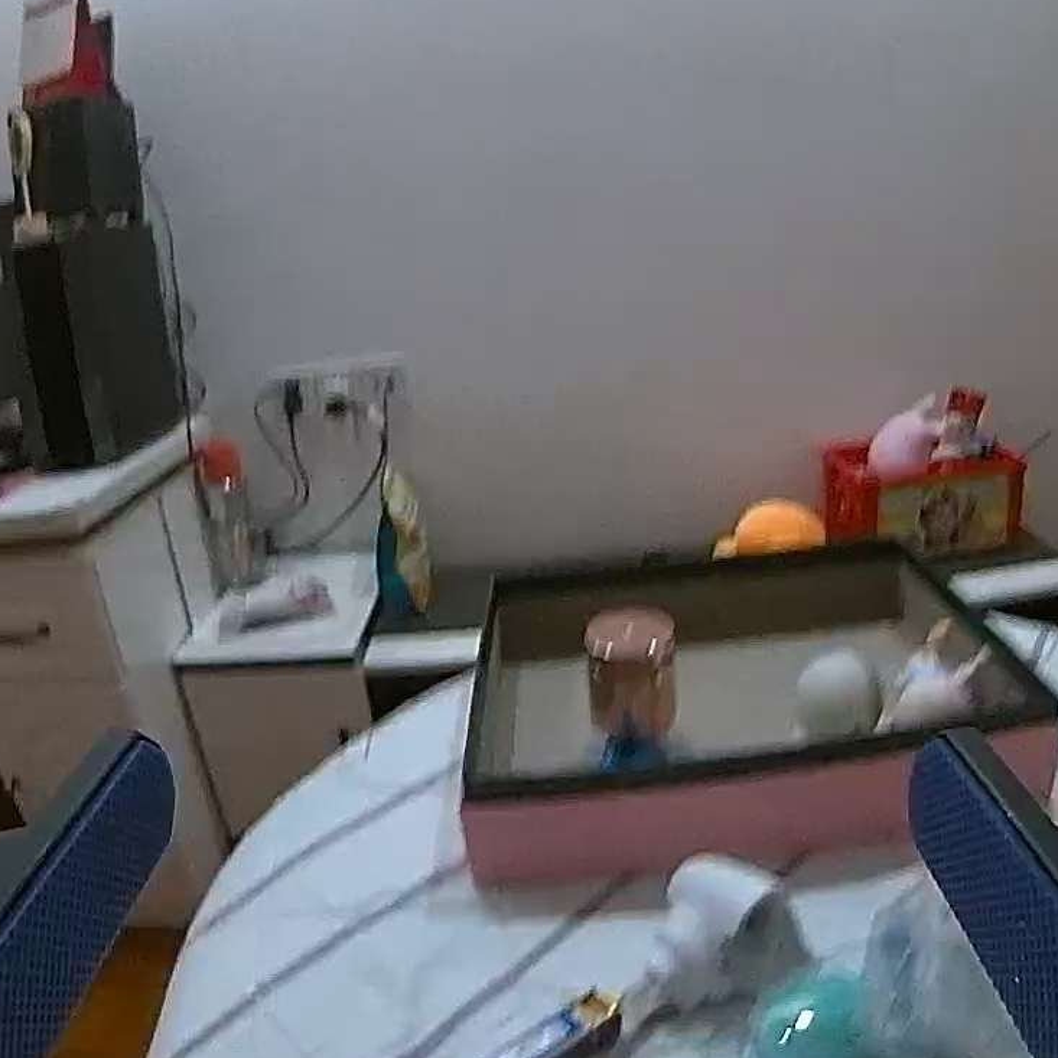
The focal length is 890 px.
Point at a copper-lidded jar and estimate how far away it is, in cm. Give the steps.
Position in the image: (632, 683)
Endpoints: (588, 684), (676, 684)
Size in pixels = 676 - 588 = 88 px
Physical size ≈ 4.4 cm
Depth = focal length * physical size / size in pixels = 890 * 4.4 / 88 = 44.5 cm
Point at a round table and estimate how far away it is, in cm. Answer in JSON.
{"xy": [296, 987], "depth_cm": 30.6}
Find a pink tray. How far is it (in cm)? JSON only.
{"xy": [757, 800], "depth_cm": 35.7}
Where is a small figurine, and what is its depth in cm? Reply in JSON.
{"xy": [933, 697], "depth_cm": 40.4}
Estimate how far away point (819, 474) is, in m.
1.586
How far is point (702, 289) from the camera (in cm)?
150.3
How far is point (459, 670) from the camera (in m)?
1.272
